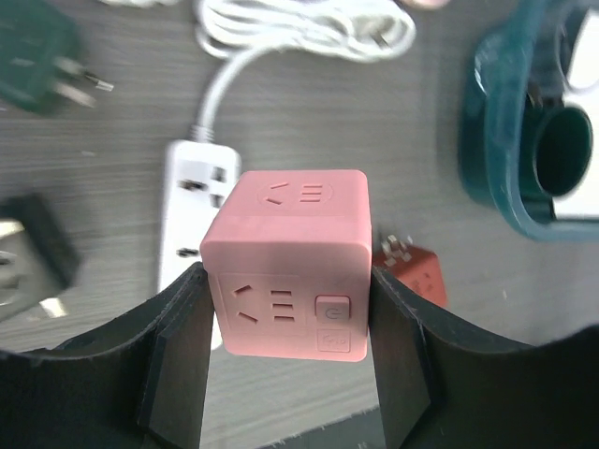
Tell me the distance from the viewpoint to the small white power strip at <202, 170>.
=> Estimated at 26.3 cm.
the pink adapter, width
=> The pink adapter: about 5.6 cm.
